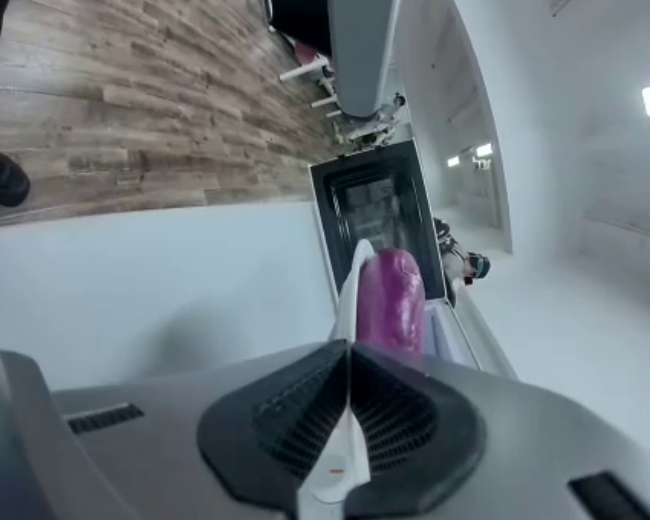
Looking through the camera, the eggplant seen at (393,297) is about 0.14 m away.
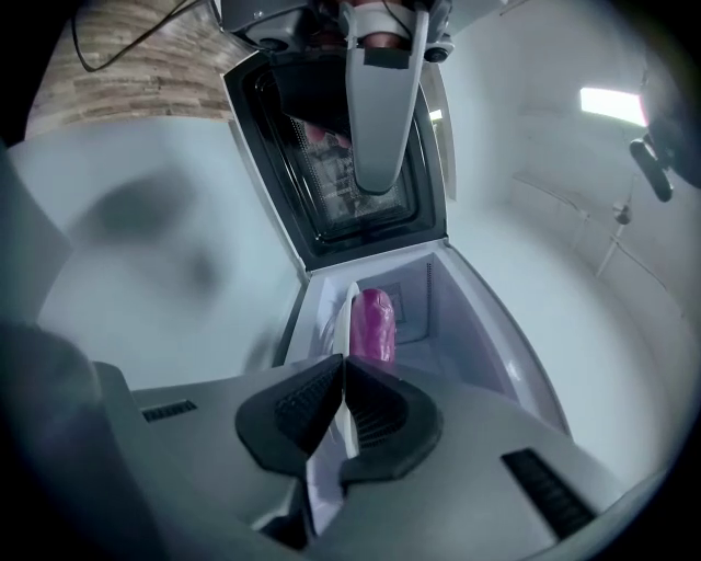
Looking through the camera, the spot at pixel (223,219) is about 0.15 m away.
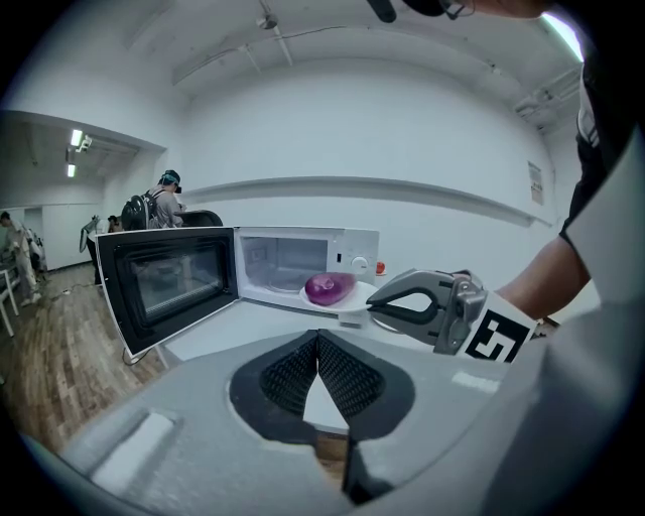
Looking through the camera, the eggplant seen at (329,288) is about 0.20 m away.
